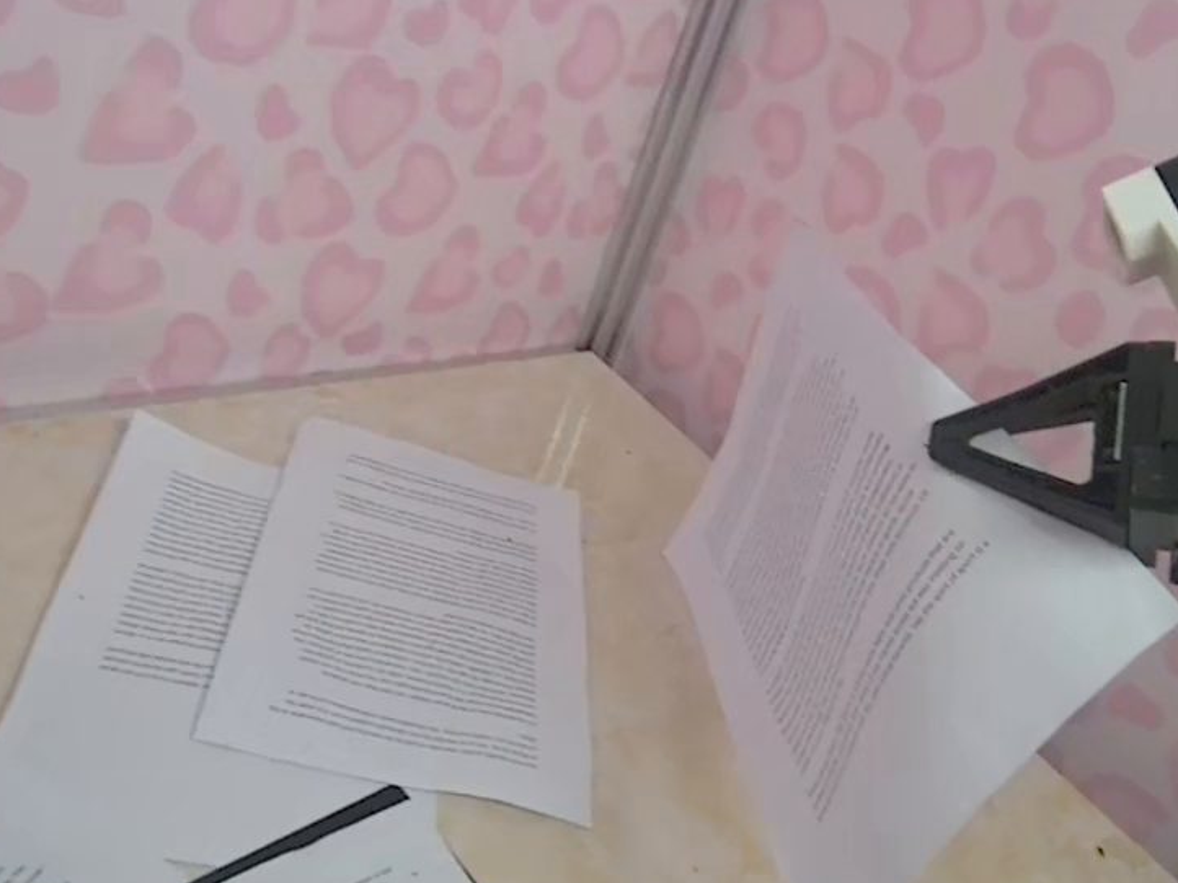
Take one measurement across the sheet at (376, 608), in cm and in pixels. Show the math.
Real size: about 20.9 cm
Edge pixels: (248, 576), (586, 661)
Size in the image = sqrt((586 - 248)^2 + (661 - 576)^2) = 349 px
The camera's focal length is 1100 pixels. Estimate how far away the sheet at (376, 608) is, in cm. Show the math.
Depth = focal length * real size / size in the image = 1100 * 20.9 / 349 = 65.9 cm
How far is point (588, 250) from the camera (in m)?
1.002
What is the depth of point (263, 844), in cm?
50.8
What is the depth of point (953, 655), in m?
0.414
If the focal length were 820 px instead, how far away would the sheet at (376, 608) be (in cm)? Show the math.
Depth = focal length * real size / size in the image = 820 * 20.9 / 349 = 49.1 cm
